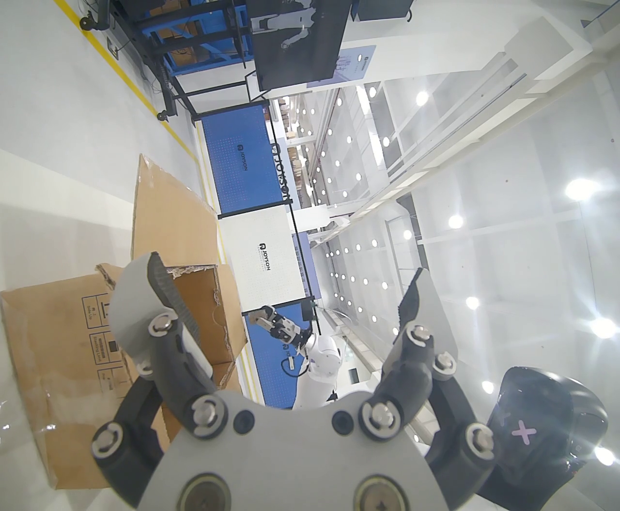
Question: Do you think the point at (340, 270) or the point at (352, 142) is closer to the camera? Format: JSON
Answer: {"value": "point at (352, 142)"}

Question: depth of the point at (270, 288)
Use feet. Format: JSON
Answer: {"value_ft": 10.7}

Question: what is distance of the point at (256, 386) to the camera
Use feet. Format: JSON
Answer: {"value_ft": 10.8}

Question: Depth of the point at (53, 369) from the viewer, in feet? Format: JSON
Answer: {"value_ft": 0.8}

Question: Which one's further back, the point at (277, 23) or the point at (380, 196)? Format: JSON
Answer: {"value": "point at (380, 196)"}

